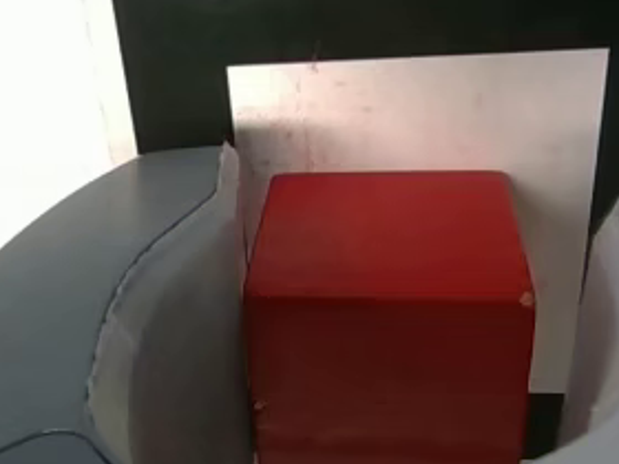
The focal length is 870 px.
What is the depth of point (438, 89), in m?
0.143
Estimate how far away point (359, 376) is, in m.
0.122
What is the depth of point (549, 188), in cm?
14.8
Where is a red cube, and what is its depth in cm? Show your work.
Pixel: (390, 330)
Edges: (244, 334), (533, 331)
Size in the image = √((533 − 244)² + (334 − 331)²) = 289 px
Real size ≈ 3.9 cm
Distance from the camera = focal length × real size ÷ size in the image = 870 × 3.9 ÷ 289 = 11.7 cm
